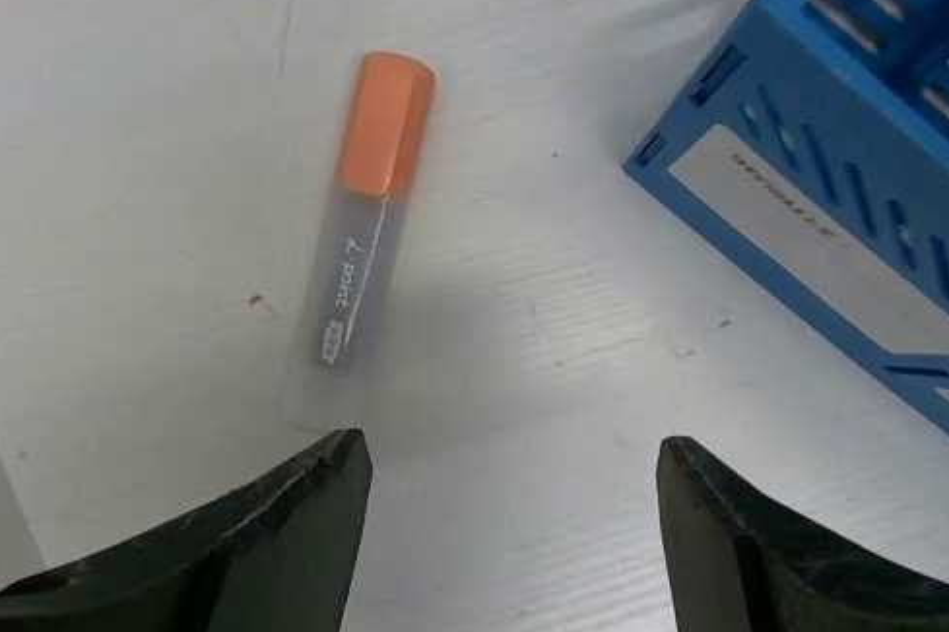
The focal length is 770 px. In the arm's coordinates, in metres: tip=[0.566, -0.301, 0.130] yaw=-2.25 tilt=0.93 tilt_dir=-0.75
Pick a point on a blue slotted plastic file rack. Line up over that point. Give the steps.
Blue slotted plastic file rack: at (920, 136)
Going straight down, the gripper lands at: (491, 429)
Offset right in the image ≈ 0.066 m
Offset up in the image ≈ 0.053 m
Image right, in the arm's axes = (cos(yaw), sin(yaw)) = (cos(-2.25), sin(-2.25)) = (-0.628, -0.778)
Image up, in the arm's axes = (-sin(yaw), cos(yaw)) = (0.778, -0.628)
Move = offset right × image right + offset up × image up = 0.066 × (-0.628, -0.778) + 0.053 × (0.778, -0.628) = (0.000, -0.085) m
New position = tip + move = (0.566, -0.301) + (0.000, -0.085) = (0.566, -0.386) m
Distance to move = √(0.000² + (-0.085)²) = 0.085 m
Lined up to begin with (within 0.02 m)? 0.085 ≥ 0.02, so no
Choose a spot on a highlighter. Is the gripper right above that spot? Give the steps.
Highlighter: at (367, 202)
Going straight down, the gripper lands at: (491, 429)
Offset right in the image ≈ -0.039 m
Offset up in the image ≈ 0.071 m
Image right, in the arm's axes = (cos(yaw), sin(yaw)) = (cos(-2.25), sin(-2.25)) = (-0.628, -0.778)
Image up, in the arm's axes = (-sin(yaw), cos(yaw)) = (0.778, -0.628)
Move = offset right × image right + offset up × image up = -0.039 × (-0.628, -0.778) + 0.071 × (0.778, -0.628) = (0.080, -0.014) m
New position = tip + move = (0.566, -0.301) + (0.080, -0.014) = (0.646, -0.315) m
Distance to move = √(0.080² + (-0.014)²) = 0.081 m
Lined up (within 0.02 m)? 0.081 ≥ 0.02, so no
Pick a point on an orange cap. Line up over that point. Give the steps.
Orange cap: at (392, 88)
Going straight down, the gripper lands at: (491, 429)
Offset right in the image ≈ -0.031 m
Offset up in the image ≈ 0.104 m
Image right, in the arm's axes = (cos(yaw), sin(yaw)) = (cos(-2.25), sin(-2.25)) = (-0.628, -0.778)
Image up, in the arm's axes = (-sin(yaw), cos(yaw)) = (0.778, -0.628)
Move = offset right × image right + offset up × image up = -0.031 × (-0.628, -0.778) + 0.104 × (0.778, -0.628) = (0.100, -0.041) m
New position = tip + move = (0.566, -0.301) + (0.100, -0.041) = (0.666, -0.342) m
Distance to move = √(0.100² + (-0.041)²) = 0.108 m
Lined up to begin with (within 0.02 m)? 0.108 ≥ 0.02, so no
